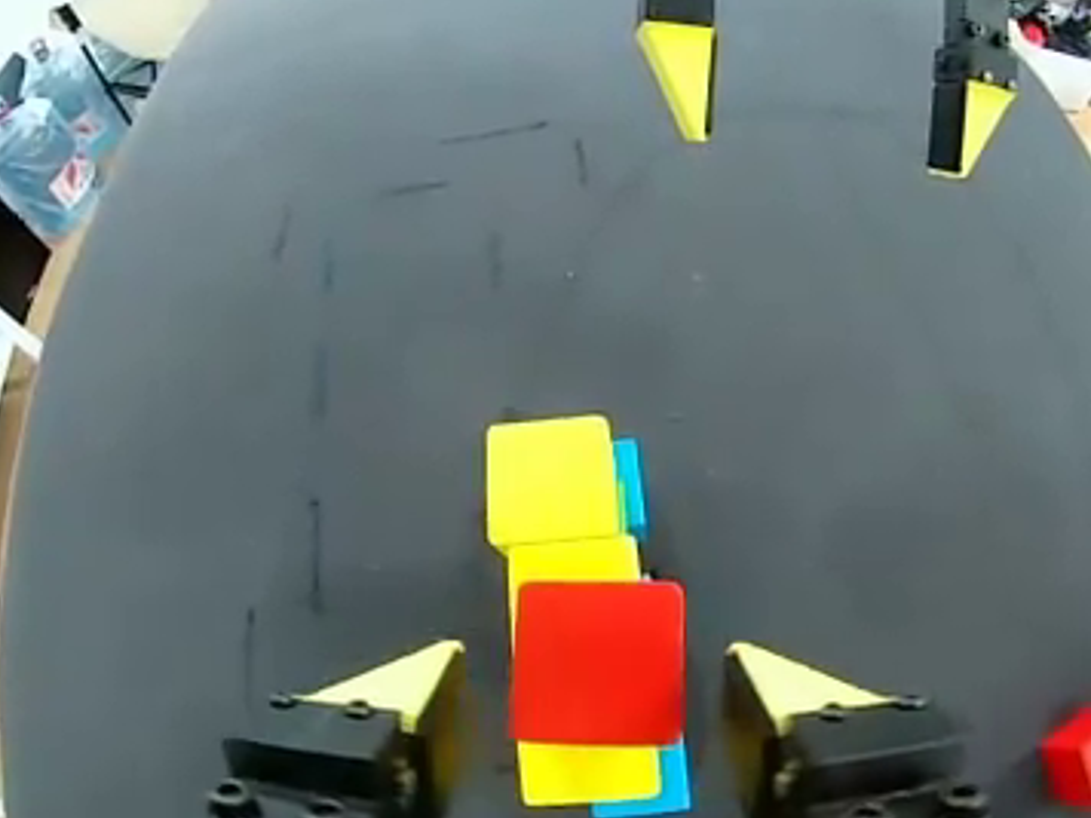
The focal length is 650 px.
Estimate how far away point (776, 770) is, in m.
0.08
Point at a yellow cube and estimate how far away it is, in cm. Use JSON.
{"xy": [553, 470], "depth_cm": 15.3}
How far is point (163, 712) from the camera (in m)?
0.21
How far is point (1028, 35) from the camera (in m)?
1.26
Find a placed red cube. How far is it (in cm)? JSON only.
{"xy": [602, 647], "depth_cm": 10.8}
